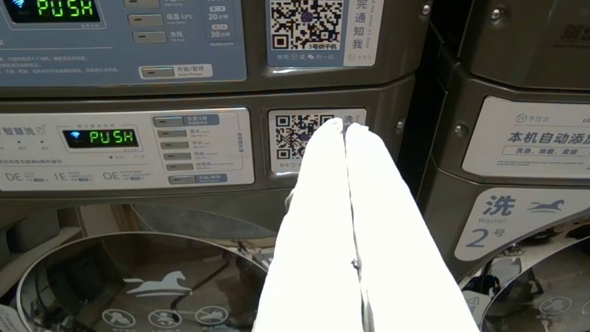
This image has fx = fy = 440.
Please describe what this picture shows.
A white two-fingered gripper reaches toward a QR code on stacked laundry machines with lit displays and round doors.
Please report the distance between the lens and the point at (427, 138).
54cm.
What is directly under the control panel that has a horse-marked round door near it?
The round washer door
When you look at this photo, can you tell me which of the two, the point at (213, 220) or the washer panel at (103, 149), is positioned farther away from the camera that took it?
The point at (213, 220).
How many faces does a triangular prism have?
A triangular prism has five faces.
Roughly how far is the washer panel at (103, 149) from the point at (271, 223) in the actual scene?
22cm.
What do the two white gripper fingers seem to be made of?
Probably smooth plastic
